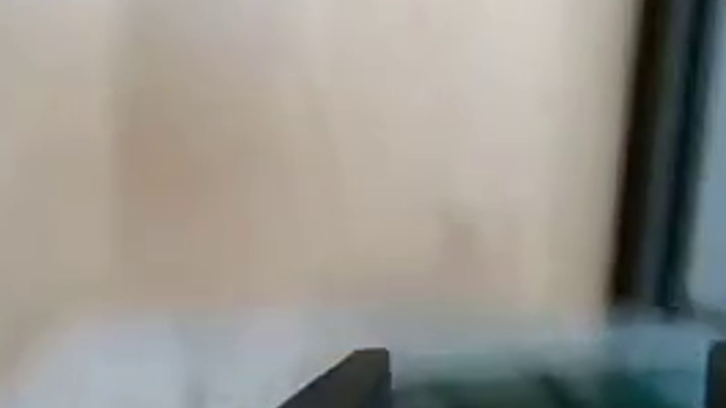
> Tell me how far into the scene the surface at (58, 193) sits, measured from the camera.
That's 0.247 m.
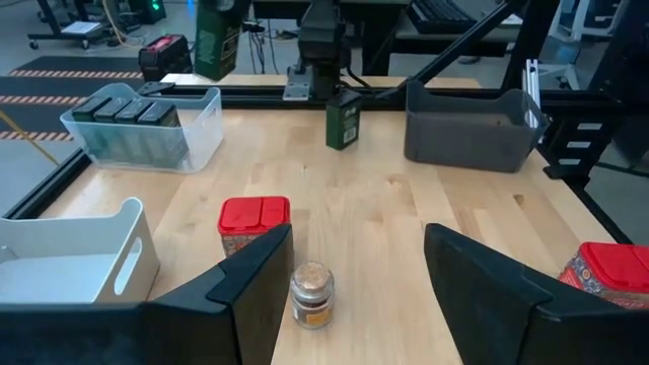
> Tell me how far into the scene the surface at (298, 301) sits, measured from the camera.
That's 0.283 m.
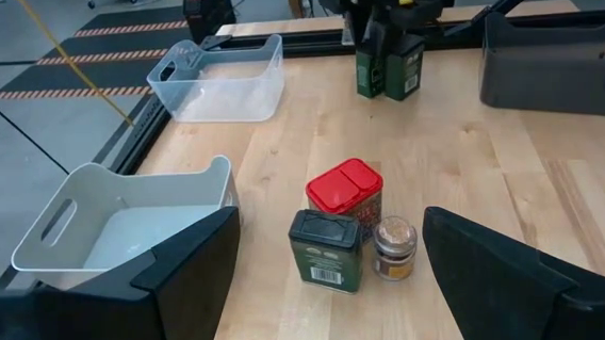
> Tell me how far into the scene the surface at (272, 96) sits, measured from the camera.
That's 0.532 m.
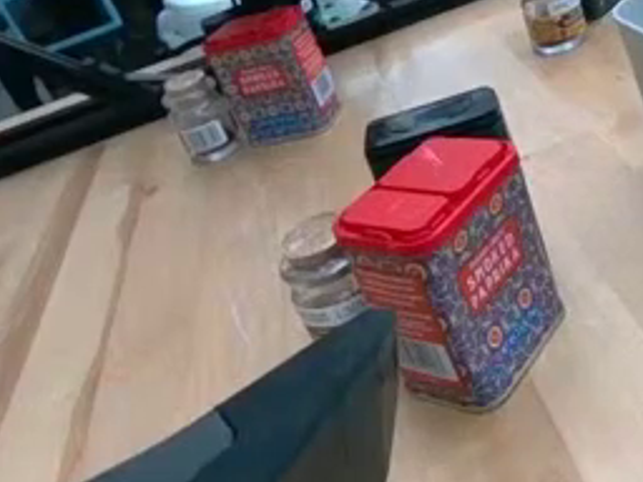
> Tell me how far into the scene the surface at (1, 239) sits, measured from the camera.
That's 0.633 m.
